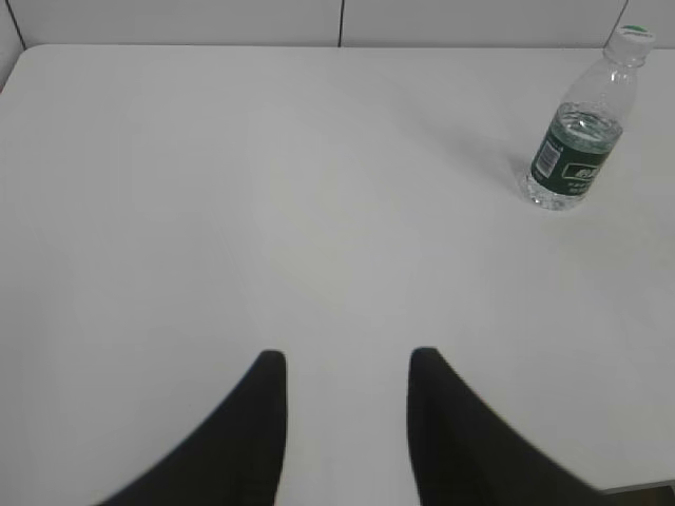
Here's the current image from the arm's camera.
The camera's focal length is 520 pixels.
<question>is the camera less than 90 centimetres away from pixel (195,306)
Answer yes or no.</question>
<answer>Yes.</answer>
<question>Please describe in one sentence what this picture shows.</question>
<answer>A clear plastic bottle with a dark green label and a white cap, partly filled with clear liquid, stands towards the upper right of a white surface, with two dark gripper fingers at the lower edge of the view.</answer>
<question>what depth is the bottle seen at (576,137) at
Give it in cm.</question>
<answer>Around 45.8 centimetres.</answer>
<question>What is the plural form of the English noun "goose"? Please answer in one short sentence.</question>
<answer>The plural form of "goose" is "geese".</answer>
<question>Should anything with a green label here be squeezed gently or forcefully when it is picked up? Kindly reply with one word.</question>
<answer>Gently</answer>
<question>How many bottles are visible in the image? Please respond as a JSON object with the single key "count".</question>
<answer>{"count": 1}</answer>
